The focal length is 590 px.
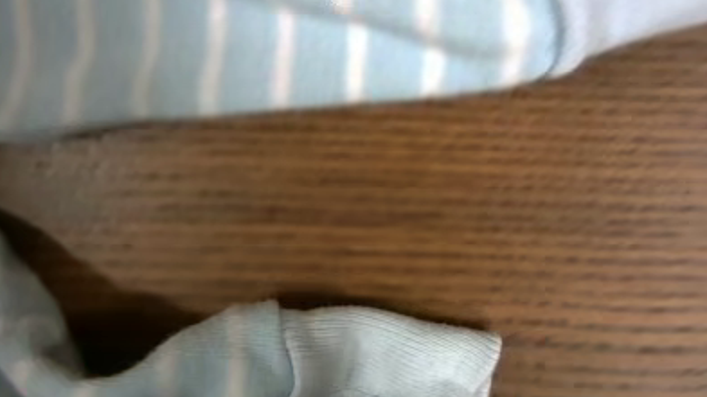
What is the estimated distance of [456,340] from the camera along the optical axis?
3.62 inches

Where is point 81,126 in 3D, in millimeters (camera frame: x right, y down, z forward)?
(-43, -11, 93)

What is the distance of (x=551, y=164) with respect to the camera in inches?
3.50

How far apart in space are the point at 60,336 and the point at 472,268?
69 mm

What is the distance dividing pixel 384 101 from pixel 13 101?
0.06m

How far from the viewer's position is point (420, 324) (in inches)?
3.66

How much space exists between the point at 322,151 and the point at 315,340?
0.03 meters

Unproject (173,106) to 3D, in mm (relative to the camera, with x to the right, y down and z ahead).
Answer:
(-28, -14, 91)

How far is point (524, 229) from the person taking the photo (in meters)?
0.09

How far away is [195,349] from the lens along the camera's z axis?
0.09 m

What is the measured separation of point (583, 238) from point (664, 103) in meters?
0.02

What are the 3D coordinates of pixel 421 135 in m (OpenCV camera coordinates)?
(0.011, -0.010, 0.090)

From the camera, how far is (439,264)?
0.304 ft

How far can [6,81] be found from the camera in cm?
9.2

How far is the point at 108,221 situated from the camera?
0.314 ft

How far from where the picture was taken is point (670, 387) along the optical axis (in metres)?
0.09

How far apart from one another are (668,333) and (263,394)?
6.6 cm
